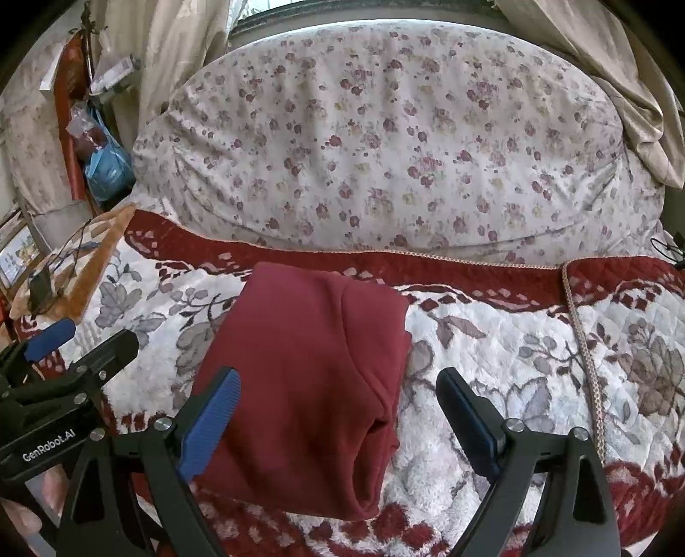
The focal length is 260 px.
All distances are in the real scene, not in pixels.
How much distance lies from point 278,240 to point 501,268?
1.496 ft

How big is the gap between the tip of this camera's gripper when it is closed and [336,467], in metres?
0.073

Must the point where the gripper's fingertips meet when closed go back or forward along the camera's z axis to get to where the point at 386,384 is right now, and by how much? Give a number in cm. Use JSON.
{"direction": "forward", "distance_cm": 5.9}

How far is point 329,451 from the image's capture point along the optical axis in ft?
0.487

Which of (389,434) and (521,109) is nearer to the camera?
(389,434)

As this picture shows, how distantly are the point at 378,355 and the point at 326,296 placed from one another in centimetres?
9.4

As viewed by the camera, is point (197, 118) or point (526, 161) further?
point (197, 118)

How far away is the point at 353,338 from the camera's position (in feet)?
0.740

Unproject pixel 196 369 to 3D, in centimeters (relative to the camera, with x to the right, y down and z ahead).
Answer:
(-17.5, 9.2, 28.2)

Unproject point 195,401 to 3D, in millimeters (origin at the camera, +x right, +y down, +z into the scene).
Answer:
(-54, 40, 83)

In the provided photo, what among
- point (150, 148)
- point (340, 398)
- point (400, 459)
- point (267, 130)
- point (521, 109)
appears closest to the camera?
point (340, 398)

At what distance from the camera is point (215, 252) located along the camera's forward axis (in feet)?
1.793

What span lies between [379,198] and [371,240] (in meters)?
0.081

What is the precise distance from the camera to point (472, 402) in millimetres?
81

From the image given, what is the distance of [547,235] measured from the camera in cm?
38.2

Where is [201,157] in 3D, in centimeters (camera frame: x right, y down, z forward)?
(-36.9, -36.9, 56.6)

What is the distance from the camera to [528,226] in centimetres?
39.3

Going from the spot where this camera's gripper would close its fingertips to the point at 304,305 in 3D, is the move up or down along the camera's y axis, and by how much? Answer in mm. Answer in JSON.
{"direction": "up", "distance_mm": 26}

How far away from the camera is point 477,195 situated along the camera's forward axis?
1.360ft

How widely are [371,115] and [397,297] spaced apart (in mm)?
392

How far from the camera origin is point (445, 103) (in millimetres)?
383

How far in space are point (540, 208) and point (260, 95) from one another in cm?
64.8

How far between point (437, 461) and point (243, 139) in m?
0.694

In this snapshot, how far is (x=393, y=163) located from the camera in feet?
1.462

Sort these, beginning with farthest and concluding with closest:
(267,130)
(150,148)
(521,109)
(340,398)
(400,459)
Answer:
1. (150,148)
2. (267,130)
3. (521,109)
4. (400,459)
5. (340,398)

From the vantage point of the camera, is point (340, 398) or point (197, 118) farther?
point (197, 118)

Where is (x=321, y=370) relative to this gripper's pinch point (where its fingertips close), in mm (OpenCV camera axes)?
(-15, 24, 76)
